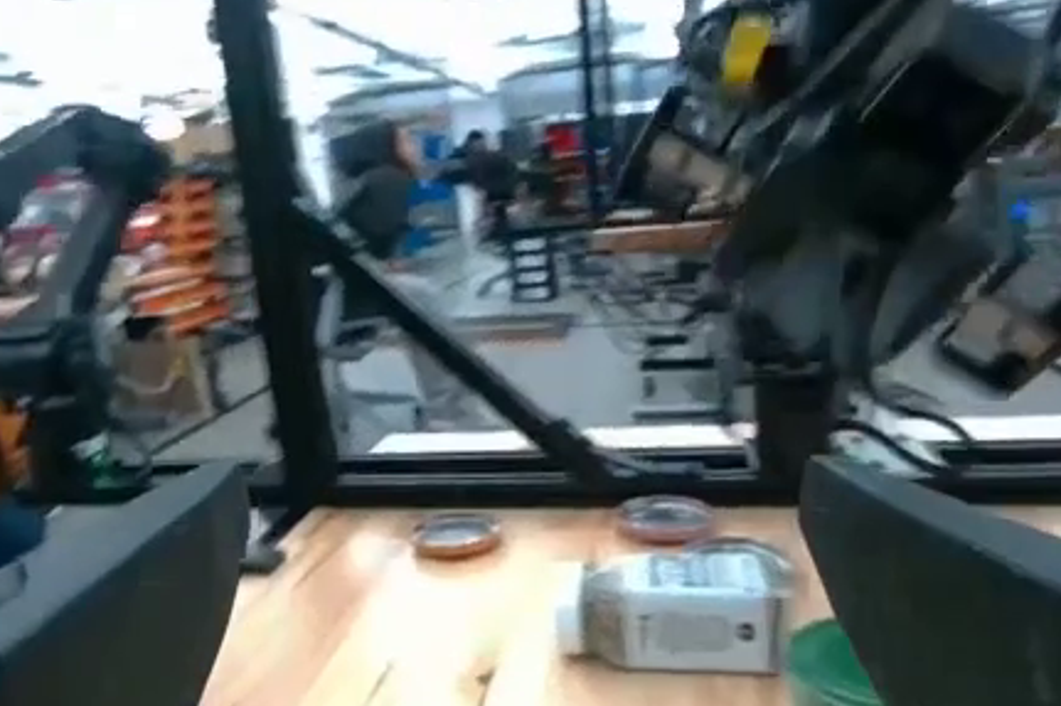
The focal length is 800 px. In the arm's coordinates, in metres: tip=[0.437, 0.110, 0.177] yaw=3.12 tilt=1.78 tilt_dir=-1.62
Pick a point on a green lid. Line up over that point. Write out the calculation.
Green lid: at (825, 665)
Spot straight below the gripper: below the picture
Gap right in the picture ≈ 0.076 m
Gap up in the picture ≈ 0.078 m
Picture right, in the arm's axes = (cos(yaw), sin(yaw)) = (cos(3.12), sin(3.12)) = (-1.000, 0.022)
Picture up, in the arm's axes = (-sin(yaw), cos(yaw)) = (-0.022, -1.000)
Move = gap right · picture right + gap up · picture up = 0.076 · (-1.000, 0.022) + 0.078 · (-0.022, -1.000) = (-0.078, -0.076) m
Goal = tip + move = (0.437, 0.110) + (-0.078, -0.076) = (0.359, 0.034) m
Length of the move = √((-0.078)² + (-0.076)²) = 0.109 m
Already lined up (within 0.02 m)? 0.109 ≥ 0.02, so no
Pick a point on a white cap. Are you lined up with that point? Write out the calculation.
White cap: at (567, 606)
Spot straight below the gripper: below the picture
Gap right in the picture ≈ 0.035 m
Gap up in the picture ≈ 0.267 m
Picture right, in the arm's axes = (cos(yaw), sin(yaw)) = (cos(3.12), sin(3.12)) = (-1.000, 0.022)
Picture up, in the arm's axes = (-sin(yaw), cos(yaw)) = (-0.022, -1.000)
Move = gap right · picture right + gap up · picture up = 0.035 · (-1.000, 0.022) + 0.267 · (-0.022, -1.000) = (-0.041, -0.266) m
Goal = tip + move = (0.437, 0.110) + (-0.041, -0.266) = (0.396, -0.156) m
Length of the move = √((-0.041)² + (-0.266)²) = 0.269 m
Lined up (within 0.02 m)? 0.269 ≥ 0.02, so no
